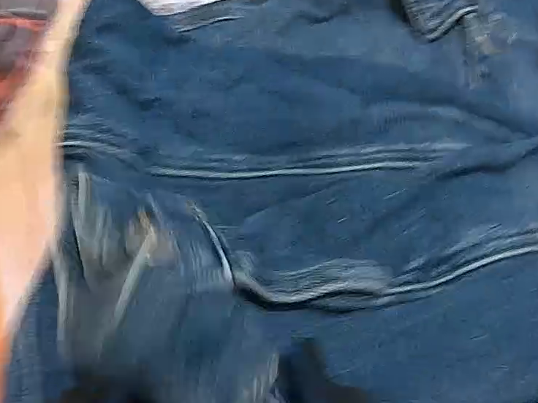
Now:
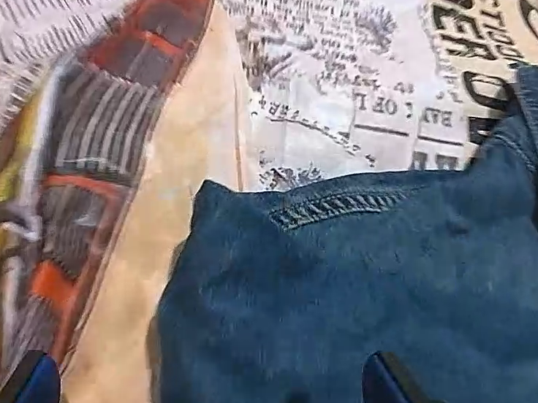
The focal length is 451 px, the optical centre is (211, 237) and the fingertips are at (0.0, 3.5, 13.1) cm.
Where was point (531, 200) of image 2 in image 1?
out of view
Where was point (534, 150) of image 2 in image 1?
out of view
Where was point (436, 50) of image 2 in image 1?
out of view
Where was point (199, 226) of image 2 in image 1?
[88, 10]
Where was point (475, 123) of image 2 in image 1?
out of view
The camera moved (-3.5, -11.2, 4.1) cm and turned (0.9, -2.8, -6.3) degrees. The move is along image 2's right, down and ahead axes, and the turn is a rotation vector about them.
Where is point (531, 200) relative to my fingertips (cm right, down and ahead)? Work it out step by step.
In image 1: out of view, so can't triangulate
Depth by eye ≈ 18.7 cm
Right of the camera ≈ 16.3 cm
Down from the camera ≈ -1.9 cm
From the fingertips = (right, down, depth) - fingertips = (16.3, -1.9, 18.7) - (0.0, 3.5, 13.1) = (16.3, -5.4, 5.6) cm
Would closing now pinch that exact spot? no
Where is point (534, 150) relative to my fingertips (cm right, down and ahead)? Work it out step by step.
In image 1: out of view, so can't triangulate
Depth by eye ≈ 18.5 cm
Right of the camera ≈ 16.6 cm
Down from the camera ≈ -4.5 cm
From the fingertips = (right, down, depth) - fingertips = (16.6, -4.5, 18.5) - (0.0, 3.5, 13.1) = (16.6, -8.0, 5.4) cm
Would closing now pinch that exact spot? no
